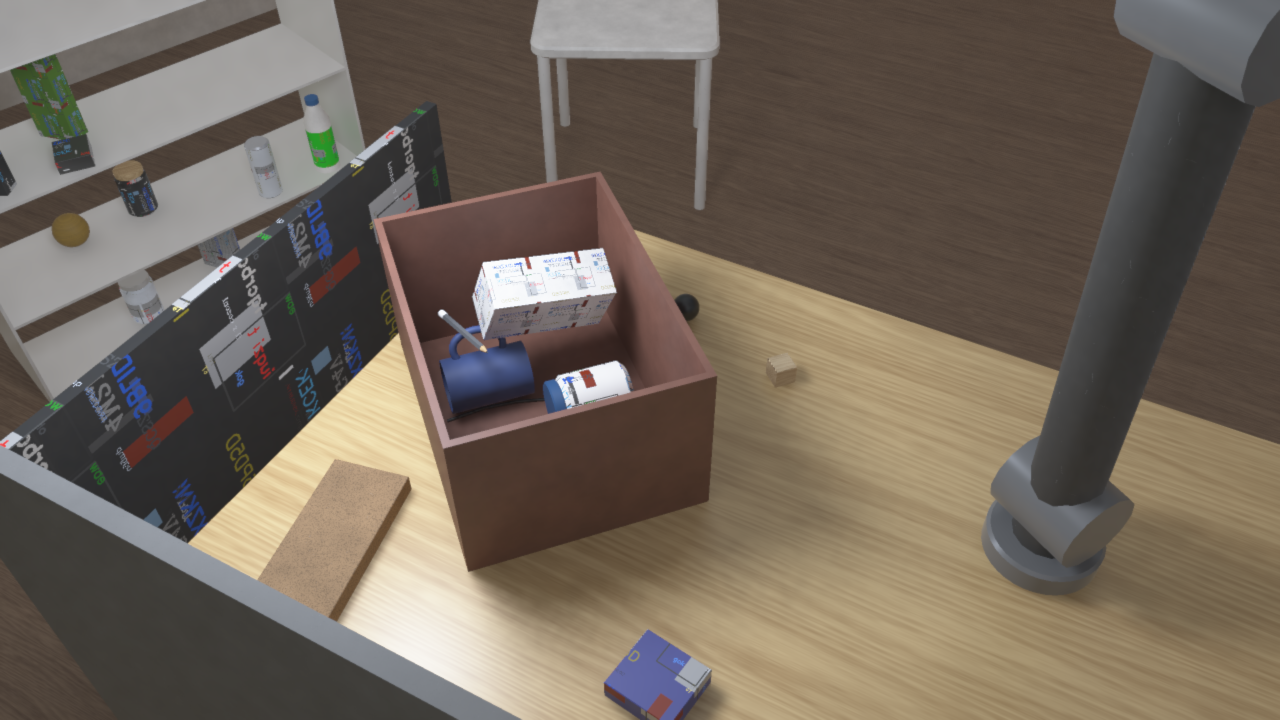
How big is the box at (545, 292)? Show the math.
Physical size ≈ 17.5 cm
Edge pixels: (474, 302), (613, 283)
Apparent size = √((613 - 474)² + (302 - 283)²) = 140 px
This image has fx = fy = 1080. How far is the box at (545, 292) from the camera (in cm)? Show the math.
Depth = focal length · physical size / apparent size = 1080 · 17.5 / 140 = 135.0 cm
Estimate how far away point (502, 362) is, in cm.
139.0
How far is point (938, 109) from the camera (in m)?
3.146
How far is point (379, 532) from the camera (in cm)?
126.8
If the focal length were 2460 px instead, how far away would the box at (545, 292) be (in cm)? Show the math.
Depth = focal length · physical size / apparent size = 2460 · 17.5 / 140 = 307.5 cm
